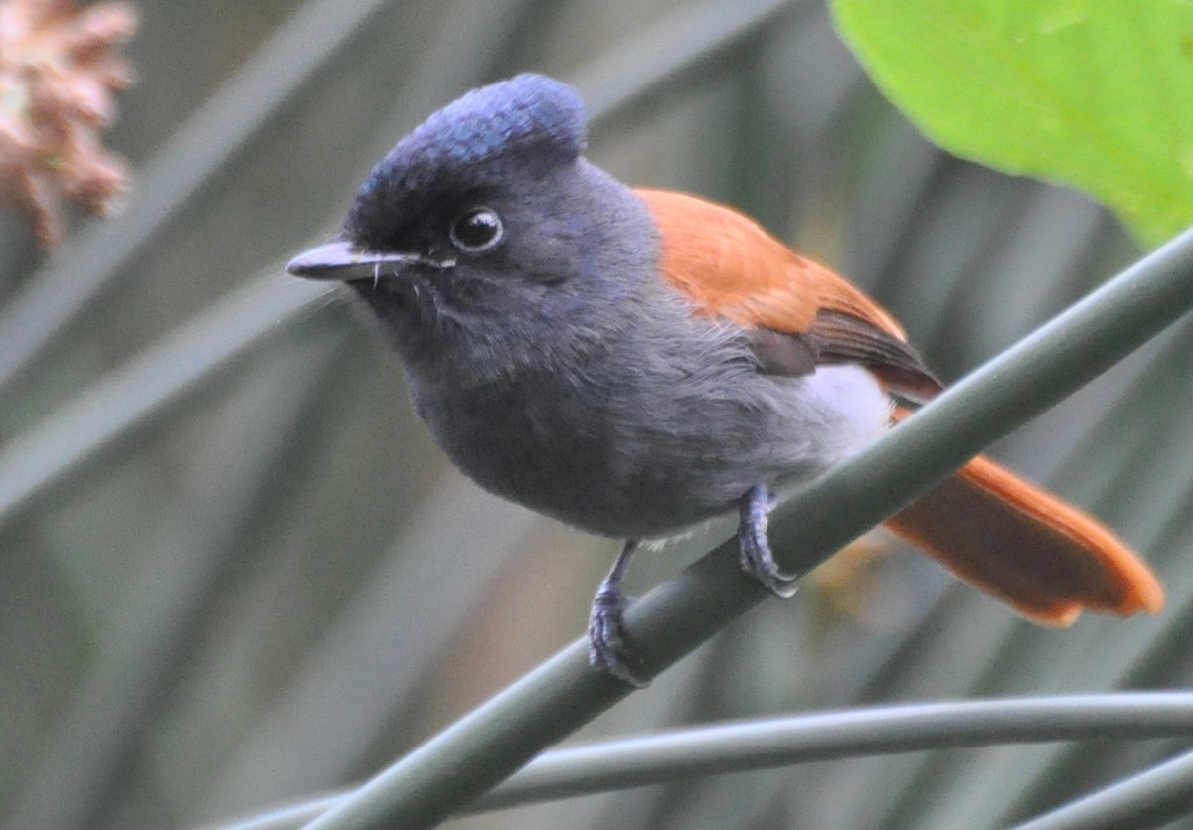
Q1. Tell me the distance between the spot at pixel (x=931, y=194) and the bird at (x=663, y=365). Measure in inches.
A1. 4.1 in

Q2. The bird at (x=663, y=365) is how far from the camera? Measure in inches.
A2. 13.5 in.

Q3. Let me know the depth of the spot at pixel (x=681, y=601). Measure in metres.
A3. It's 0.270 m away.

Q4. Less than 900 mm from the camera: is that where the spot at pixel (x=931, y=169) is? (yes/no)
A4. yes

